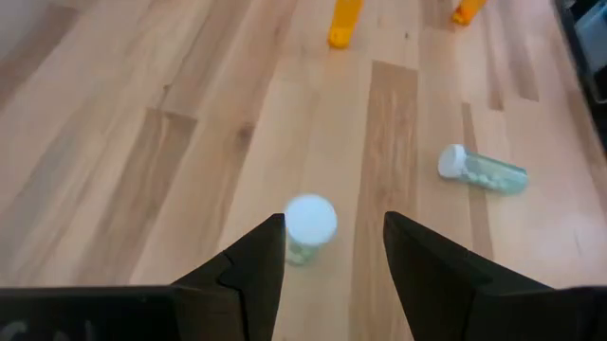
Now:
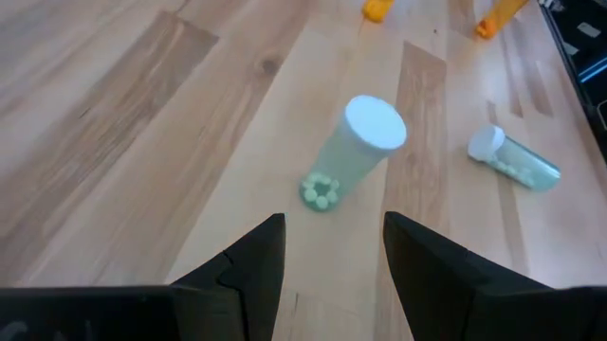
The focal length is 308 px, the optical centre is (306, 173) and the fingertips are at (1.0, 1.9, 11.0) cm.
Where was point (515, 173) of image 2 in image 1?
[487, 182]
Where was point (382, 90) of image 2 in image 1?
[350, 126]
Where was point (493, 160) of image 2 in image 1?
[464, 173]
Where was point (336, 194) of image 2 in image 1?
[309, 250]
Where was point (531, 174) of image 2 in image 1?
[502, 180]
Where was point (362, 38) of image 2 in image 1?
[328, 72]
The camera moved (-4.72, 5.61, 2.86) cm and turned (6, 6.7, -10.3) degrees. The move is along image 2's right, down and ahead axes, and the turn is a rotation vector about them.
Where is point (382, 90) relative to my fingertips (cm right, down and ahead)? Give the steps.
Same point in image 1: (350, 126)
Lens distortion: small
Corrected for the turn = (350, 126) rotated by (-6, -6.7, 10.3) degrees = (318, 164)
Shift in y = 164 − 90 = 74 px
Pixels from centre = 164 − 173 = -9 px
Depth = (focal length × move down − pixels from centre × move ahead) / shift = (308 × 5.61 − (-9) × 2.86) / 74 = (1727.88 − (-25.74)) / 74 = 1753.62 / 74 = 23.7 cm
Right of the camera = (x − centre x) × depth / focal length = (382 − 306) × 23.7 / 308 = 5.8 cm
Down from the camera = (y − centre y) × depth / focal length = (90 − 173) × 23.7 / 308 = -6.4 cm
Offset = (right, down, depth) − fingertips = (5.8, -6.4, 23.7) − (1.0, 1.9, 11.0) = (4.8, -8.3, 12.7) cm
Would the fingertips close on that exact spot? no
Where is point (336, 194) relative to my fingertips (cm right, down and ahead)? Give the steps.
Same point in image 1: (309, 250)
Lens distortion: small
Corrected for the turn = (309, 250) rotated by (-6, -6.7, 10.3) degrees = (255, 282)
Shift in y = 282 − 194 = 88 px
Pixels from centre = 282 − 173 = 109 px
Depth = (focal length × move down − pixels from centre × move ahead) / shift = (308 × 5.61 − 109 × 2.86) / 88 = (1727.88 − 311.74) / 88 = 1416.14 / 88 = 16.1 cm
Right of the camera = (x − centre x) × depth / focal length = (336 − 306) × 16.1 / 308 = 1.6 cm
Down from the camera = (y − centre y) × depth / focal length = (194 − 173) × 16.1 / 308 = 1.1 cm
Offset = (right, down, depth) − fingertips = (1.6, 1.1, 16.1) − (1.0, 1.9, 11.0) = (0.6, -0.8, 5.1) cm
Would the fingertips close on that exact spot? no
